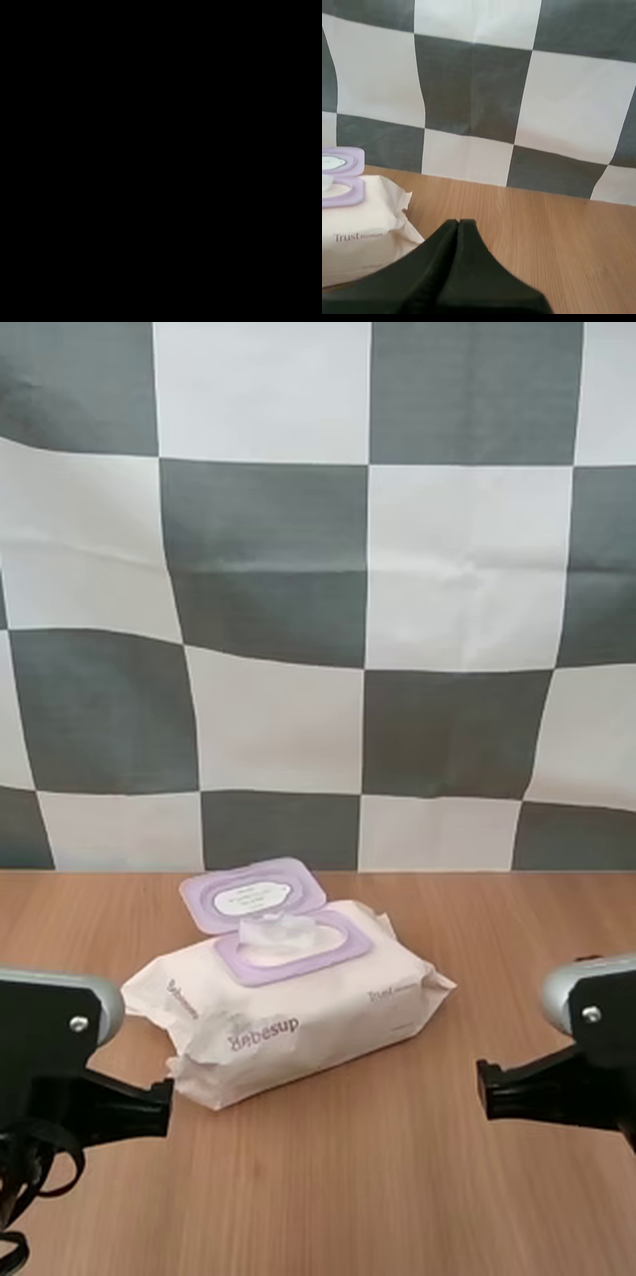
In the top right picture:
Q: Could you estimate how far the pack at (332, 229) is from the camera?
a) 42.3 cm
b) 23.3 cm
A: b) 23.3 cm
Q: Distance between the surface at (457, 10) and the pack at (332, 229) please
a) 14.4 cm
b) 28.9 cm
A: b) 28.9 cm
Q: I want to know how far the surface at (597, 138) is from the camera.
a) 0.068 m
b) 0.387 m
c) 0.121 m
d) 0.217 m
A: b) 0.387 m
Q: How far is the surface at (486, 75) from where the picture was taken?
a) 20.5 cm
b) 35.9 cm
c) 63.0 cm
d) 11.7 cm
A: b) 35.9 cm
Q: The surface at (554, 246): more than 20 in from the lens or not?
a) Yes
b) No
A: b) No
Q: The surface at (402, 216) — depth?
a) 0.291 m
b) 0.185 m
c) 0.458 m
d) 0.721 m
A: a) 0.291 m
